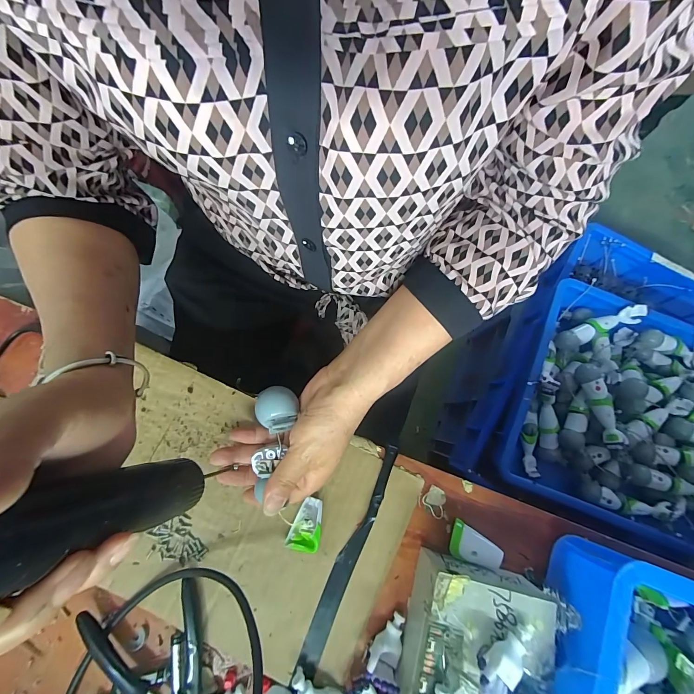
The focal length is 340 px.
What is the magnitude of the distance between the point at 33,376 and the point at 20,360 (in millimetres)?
23

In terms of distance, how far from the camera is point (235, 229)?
0.959 feet

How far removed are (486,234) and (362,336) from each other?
12.1 cm

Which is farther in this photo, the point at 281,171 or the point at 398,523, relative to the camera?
the point at 398,523

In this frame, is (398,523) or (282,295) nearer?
(398,523)

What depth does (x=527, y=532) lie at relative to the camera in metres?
0.312

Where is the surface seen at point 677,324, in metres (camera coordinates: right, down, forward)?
(0.601, -0.040, 0.609)

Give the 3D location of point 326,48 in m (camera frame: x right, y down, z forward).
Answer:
(-0.009, -0.127, 0.142)

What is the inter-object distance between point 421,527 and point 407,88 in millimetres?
321

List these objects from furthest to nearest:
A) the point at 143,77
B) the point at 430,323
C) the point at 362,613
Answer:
the point at 362,613, the point at 430,323, the point at 143,77

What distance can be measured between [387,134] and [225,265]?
1.064 feet

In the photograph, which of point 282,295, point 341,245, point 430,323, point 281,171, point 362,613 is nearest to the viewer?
point 281,171

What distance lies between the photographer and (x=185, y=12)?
0.129 m

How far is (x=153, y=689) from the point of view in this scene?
26.6cm

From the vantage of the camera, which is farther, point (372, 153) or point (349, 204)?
point (349, 204)

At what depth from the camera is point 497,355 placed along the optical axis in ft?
2.560

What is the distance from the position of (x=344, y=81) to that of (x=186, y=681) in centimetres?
41.4

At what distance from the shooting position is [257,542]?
292 millimetres

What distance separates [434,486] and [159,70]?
34.0cm

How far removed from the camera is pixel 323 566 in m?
0.289

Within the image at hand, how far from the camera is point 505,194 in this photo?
0.796 feet

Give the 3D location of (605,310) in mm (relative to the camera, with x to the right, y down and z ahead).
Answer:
(471, -67, 610)

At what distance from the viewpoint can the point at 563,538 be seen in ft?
0.966
